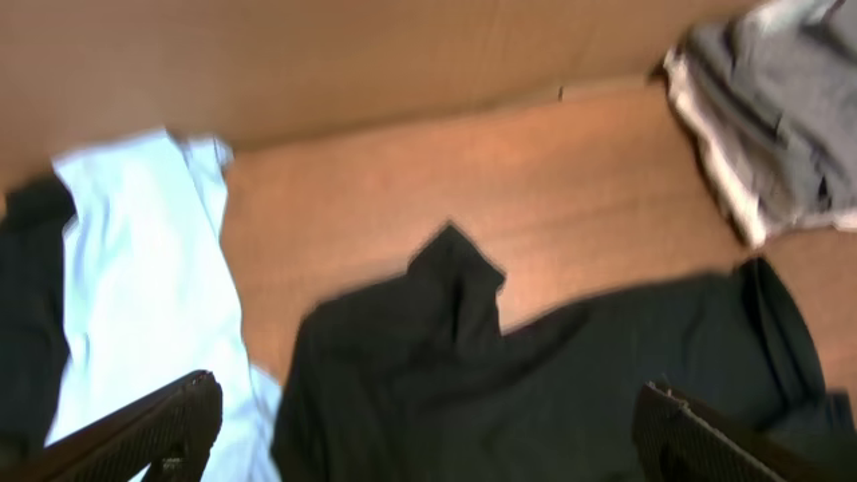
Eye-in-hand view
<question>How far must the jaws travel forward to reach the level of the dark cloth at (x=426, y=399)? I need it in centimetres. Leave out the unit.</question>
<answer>24.5</answer>
